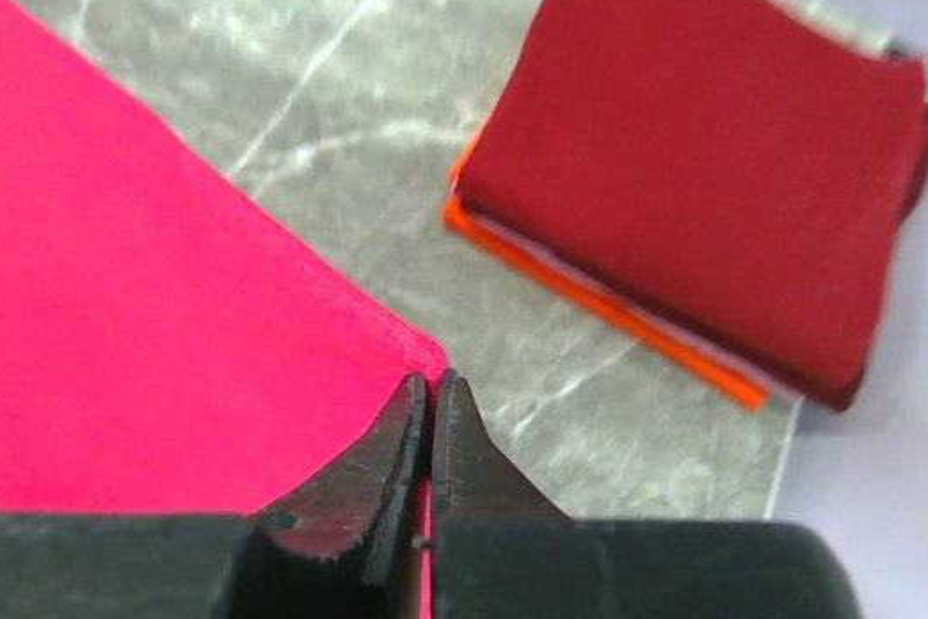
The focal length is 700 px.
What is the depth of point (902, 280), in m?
0.470
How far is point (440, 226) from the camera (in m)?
0.445
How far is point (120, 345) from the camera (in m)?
0.230
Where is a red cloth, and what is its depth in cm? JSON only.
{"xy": [701, 152], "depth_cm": 38.0}
